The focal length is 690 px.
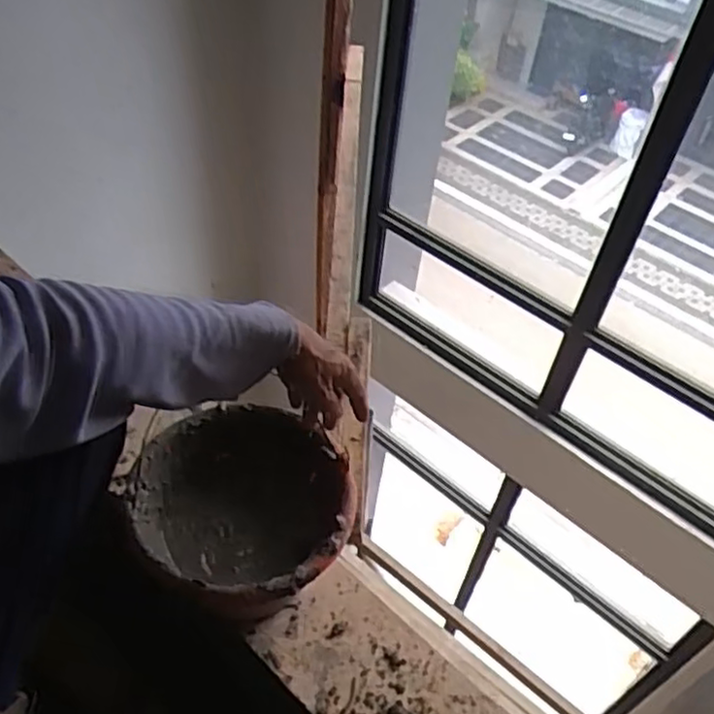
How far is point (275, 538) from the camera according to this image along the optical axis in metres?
0.80

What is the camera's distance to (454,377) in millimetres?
2541

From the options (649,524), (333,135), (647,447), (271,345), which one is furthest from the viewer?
(649,524)

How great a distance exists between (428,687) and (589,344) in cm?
142.4

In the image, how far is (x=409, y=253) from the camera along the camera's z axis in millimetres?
2274

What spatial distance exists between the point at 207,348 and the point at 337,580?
1.426ft

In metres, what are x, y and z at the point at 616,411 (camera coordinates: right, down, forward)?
(0.769, 0.162, 2.048)

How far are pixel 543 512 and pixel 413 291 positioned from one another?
93.4cm

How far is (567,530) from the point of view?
2.48 m

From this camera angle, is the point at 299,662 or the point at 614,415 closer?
the point at 299,662

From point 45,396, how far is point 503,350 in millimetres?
1961

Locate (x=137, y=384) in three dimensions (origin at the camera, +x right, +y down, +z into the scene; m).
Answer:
(-0.156, 0.020, 0.489)

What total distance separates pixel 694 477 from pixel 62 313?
74.64 inches

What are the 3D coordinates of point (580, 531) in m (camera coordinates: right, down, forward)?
(0.788, 0.614, 2.436)

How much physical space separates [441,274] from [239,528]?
1.56 meters

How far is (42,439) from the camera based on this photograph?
44.7cm

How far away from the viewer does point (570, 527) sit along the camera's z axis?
2.46 metres

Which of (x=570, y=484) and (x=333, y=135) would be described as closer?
(x=333, y=135)

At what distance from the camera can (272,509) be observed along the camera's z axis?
2.631 ft

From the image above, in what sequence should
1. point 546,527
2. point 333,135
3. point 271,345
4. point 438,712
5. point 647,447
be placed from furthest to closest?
point 546,527 > point 647,447 > point 333,135 > point 438,712 > point 271,345

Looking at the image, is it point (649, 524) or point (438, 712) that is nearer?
point (438, 712)

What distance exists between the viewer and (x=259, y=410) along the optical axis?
31.89 inches

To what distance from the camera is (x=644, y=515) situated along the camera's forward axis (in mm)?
2226
